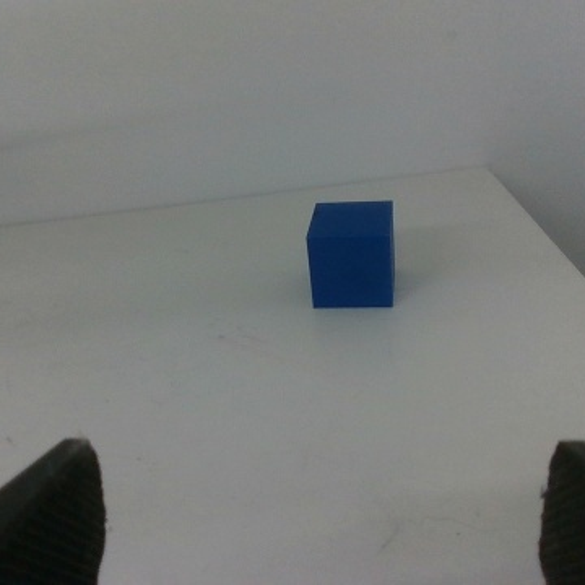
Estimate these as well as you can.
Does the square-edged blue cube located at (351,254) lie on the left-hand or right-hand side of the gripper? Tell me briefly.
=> Going by the photo, right.
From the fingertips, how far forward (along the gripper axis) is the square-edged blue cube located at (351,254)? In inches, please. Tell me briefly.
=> That'd be 12.3 inches.
